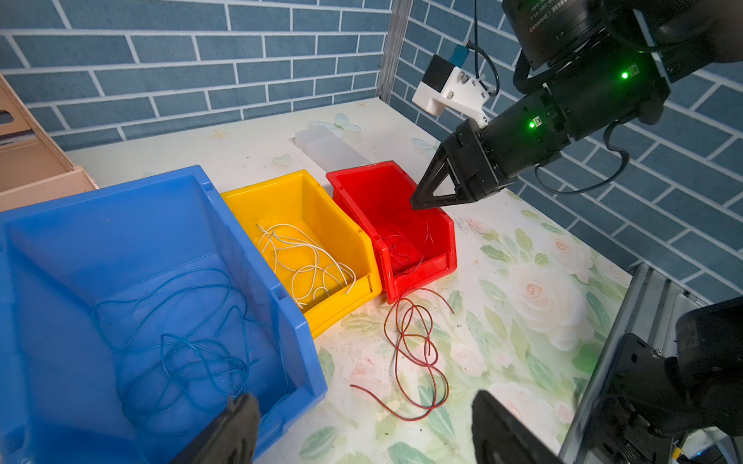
Would a small pan to the left move the blue plastic bin at (101, 245) closer to the edge of the picture? Return JSON. Answer: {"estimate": "no"}
If a marble started at the blue plastic bin at (101, 245) and rolled straight toward the right edge of the photo, would it cross the photo's centre line? Return JSON. Answer: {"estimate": "yes"}
